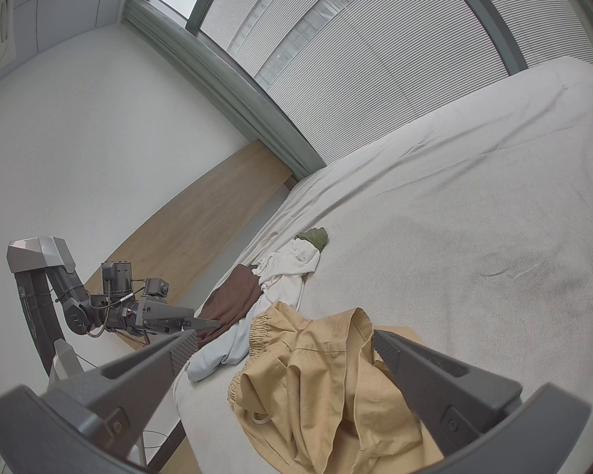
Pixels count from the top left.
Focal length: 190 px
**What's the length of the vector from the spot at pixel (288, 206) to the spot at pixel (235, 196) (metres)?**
Approximately 0.338 metres

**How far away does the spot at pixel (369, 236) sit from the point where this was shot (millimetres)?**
Approximately 418 millimetres

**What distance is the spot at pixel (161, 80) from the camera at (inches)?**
Approximately 38.8 inches

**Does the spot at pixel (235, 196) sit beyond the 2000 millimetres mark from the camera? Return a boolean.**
False

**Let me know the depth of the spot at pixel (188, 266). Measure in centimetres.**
Approximately 86.6 centimetres

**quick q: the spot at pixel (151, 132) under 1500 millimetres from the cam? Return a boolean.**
True

